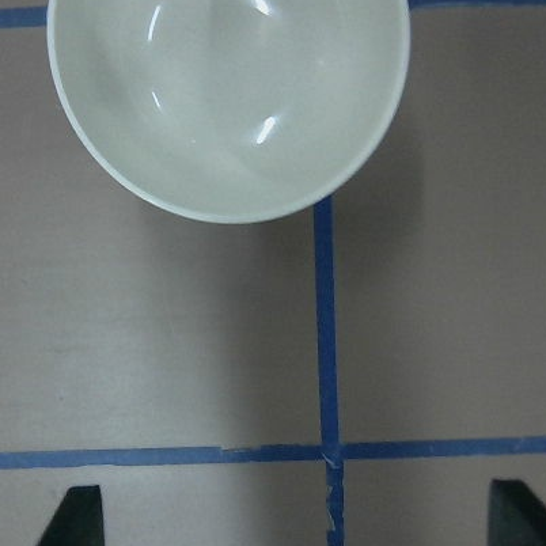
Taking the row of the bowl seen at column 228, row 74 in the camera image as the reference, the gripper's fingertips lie below it.
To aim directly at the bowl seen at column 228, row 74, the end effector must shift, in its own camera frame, up.
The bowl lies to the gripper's left.
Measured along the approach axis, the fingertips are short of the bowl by 17.8 centimeters.
